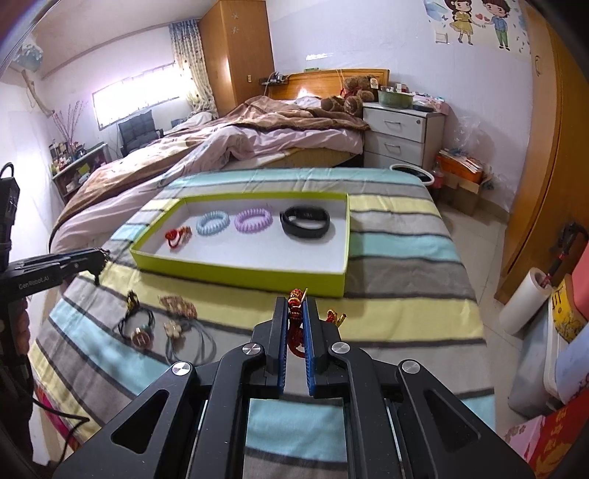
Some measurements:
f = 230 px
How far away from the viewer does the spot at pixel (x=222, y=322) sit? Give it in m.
0.200 m.
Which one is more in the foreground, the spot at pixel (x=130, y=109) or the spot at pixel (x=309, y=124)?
The spot at pixel (x=309, y=124).
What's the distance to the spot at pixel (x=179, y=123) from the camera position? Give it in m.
2.340 m.
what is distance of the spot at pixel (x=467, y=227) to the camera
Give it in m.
1.029 m.
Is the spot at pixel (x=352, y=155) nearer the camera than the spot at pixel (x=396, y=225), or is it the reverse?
The spot at pixel (x=396, y=225).
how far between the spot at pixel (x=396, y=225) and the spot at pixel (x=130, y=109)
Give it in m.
3.136 m.
